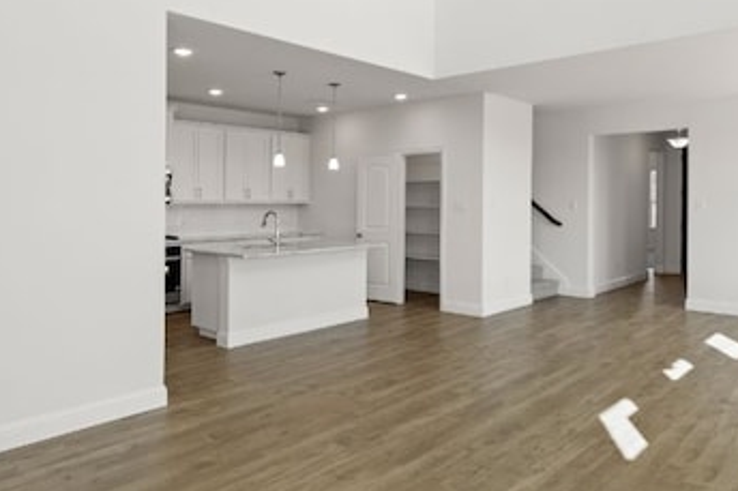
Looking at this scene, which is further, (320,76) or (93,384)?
(320,76)

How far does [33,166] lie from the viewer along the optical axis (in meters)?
3.50

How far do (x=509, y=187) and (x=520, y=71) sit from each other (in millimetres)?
1970

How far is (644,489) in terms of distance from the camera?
9.74 ft

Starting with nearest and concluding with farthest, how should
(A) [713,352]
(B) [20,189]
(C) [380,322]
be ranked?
1. (B) [20,189]
2. (A) [713,352]
3. (C) [380,322]

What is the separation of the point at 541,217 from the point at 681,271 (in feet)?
13.3

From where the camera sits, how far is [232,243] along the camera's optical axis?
7507 mm

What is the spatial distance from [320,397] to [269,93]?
4118 mm

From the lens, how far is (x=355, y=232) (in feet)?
28.3

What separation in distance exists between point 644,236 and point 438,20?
619 cm

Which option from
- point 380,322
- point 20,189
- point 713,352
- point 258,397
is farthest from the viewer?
point 380,322

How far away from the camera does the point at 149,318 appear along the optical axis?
411 cm

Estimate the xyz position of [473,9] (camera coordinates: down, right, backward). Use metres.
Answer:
(-2.33, 1.03, -5.73)

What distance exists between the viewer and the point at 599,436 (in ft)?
11.8

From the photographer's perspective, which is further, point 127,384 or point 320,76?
point 320,76

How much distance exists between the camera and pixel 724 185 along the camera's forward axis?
7.10 meters

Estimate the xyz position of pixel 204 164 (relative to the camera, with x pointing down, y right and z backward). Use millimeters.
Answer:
(-1105, -2157, -8003)

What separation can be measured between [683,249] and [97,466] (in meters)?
10.7

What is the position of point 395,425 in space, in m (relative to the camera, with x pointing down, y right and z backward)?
(1.07, 0.17, -3.81)

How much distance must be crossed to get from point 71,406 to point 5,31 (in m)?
2.20

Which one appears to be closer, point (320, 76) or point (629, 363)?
point (629, 363)

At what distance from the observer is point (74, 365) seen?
12.4 feet

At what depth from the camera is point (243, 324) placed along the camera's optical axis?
592 cm
